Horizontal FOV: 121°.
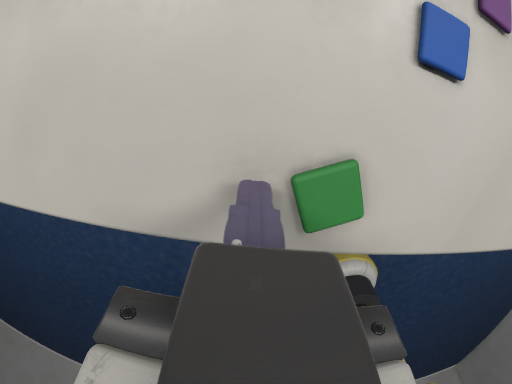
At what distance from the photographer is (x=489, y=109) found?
152 mm

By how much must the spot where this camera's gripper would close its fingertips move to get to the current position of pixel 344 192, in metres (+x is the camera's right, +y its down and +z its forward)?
(0.070, 0.001, 0.012)

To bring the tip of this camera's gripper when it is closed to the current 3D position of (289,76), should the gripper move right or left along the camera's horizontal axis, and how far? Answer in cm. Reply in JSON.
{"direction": "right", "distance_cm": 2.4}

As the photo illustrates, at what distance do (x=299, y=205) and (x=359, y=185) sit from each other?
50 millimetres

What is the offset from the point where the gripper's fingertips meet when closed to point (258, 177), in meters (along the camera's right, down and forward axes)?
(0.003, -0.011, 0.018)

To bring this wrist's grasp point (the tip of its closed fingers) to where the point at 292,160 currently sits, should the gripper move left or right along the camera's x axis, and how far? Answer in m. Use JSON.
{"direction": "right", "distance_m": 0.029}

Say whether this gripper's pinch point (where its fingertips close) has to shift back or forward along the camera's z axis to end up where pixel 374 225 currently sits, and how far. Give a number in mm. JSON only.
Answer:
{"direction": "forward", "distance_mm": 38}

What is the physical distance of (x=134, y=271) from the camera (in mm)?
1254

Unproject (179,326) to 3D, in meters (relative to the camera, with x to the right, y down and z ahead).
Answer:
(-0.011, 0.020, 0.031)

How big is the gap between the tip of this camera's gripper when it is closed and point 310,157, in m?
0.051

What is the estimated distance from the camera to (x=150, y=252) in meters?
1.183

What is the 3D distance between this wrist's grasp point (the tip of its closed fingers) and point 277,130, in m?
0.047

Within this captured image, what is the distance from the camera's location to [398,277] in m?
1.281

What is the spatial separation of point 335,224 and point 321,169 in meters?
0.051

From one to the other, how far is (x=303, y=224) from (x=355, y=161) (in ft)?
0.216

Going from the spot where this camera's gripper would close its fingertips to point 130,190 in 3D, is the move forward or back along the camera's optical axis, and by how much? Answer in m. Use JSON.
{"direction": "forward", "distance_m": 0.023}

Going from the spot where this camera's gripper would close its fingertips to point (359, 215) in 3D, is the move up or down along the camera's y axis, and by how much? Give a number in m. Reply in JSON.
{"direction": "down", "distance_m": 0.020}

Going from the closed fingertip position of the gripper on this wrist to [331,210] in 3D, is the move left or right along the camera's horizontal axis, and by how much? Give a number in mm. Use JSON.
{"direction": "right", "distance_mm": 62}

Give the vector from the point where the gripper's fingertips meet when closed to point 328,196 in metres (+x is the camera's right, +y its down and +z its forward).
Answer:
(0.057, 0.004, 0.014)

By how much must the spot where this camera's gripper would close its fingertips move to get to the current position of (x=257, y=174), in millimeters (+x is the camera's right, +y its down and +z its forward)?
(2, -13, 17)
